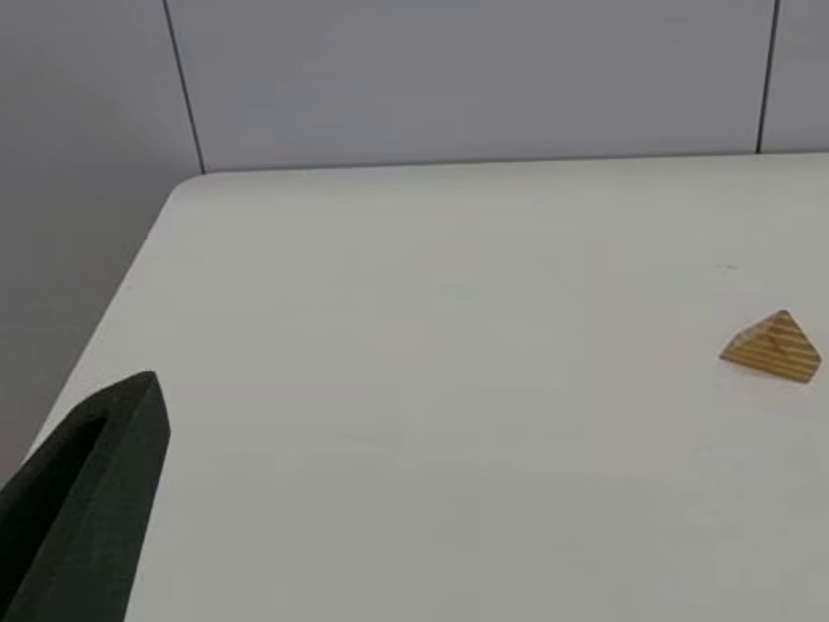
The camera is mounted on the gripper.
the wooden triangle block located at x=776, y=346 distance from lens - 54.5 cm.
